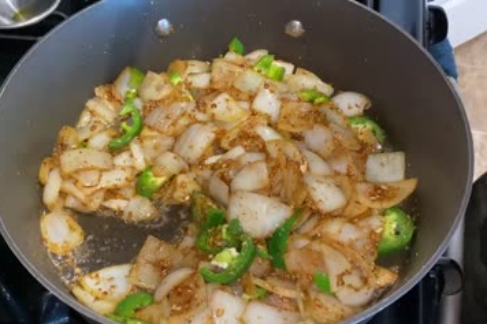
| depth reading for the diced green bell pepper at column 282, row 241 (inches) | 24.2 |
| depth of the green pepper strip at column 233, row 265 (inches) | 23.7 |
